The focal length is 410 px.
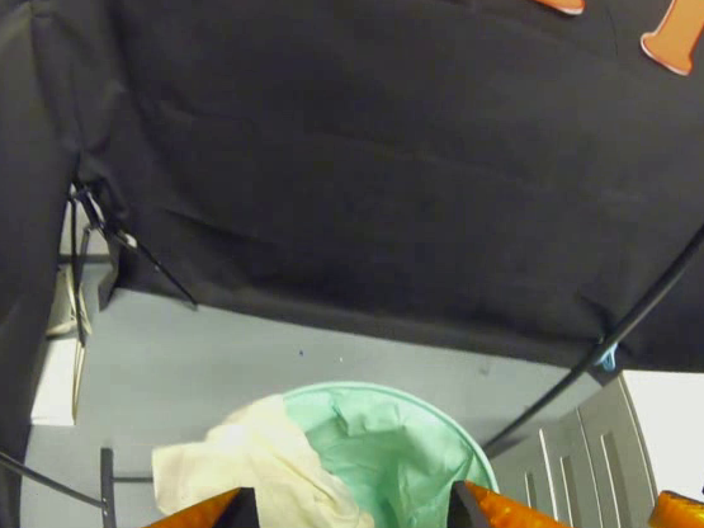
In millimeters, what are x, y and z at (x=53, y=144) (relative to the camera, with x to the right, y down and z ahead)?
(-583, -296, 612)

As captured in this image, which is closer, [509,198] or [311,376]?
[509,198]

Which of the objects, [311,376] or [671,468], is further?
[311,376]

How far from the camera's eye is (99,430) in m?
0.744

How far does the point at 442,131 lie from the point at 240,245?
0.558m

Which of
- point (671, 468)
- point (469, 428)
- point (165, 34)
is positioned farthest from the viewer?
point (469, 428)

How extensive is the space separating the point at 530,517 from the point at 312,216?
84.6cm

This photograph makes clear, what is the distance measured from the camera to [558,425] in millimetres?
581

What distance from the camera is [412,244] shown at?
94.4cm

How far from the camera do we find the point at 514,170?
774mm

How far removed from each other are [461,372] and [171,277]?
85.6cm

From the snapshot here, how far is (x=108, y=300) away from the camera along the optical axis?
3.384 ft

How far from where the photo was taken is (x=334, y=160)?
791mm

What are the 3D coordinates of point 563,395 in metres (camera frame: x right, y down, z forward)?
(0.659, 0.439, 1.066)

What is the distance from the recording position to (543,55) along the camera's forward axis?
1.894 feet

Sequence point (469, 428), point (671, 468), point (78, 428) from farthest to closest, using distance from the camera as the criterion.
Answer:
point (469, 428)
point (78, 428)
point (671, 468)

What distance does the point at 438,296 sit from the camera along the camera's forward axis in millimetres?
1073

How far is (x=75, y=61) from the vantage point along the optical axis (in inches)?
21.42

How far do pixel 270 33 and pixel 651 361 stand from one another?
64.92 inches

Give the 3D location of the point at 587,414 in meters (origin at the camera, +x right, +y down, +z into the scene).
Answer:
(0.379, 0.258, 0.524)

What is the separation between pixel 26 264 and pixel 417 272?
93.5 centimetres

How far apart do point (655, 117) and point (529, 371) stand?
896mm

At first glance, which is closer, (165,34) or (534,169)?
(165,34)
